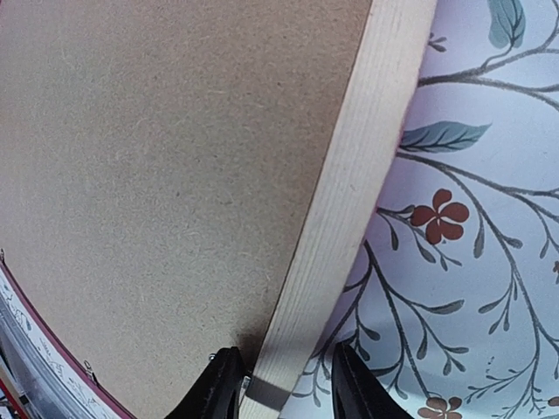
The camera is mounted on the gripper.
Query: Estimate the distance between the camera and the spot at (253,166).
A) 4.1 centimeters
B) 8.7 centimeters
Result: B) 8.7 centimeters
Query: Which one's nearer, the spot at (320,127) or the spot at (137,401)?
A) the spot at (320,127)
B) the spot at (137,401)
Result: A) the spot at (320,127)
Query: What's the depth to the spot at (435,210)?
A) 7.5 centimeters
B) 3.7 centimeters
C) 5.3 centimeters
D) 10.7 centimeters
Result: A) 7.5 centimeters
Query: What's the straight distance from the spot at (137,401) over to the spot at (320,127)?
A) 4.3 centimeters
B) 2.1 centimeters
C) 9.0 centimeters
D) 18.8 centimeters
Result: D) 18.8 centimeters
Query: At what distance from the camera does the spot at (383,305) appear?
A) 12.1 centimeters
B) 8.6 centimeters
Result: B) 8.6 centimeters
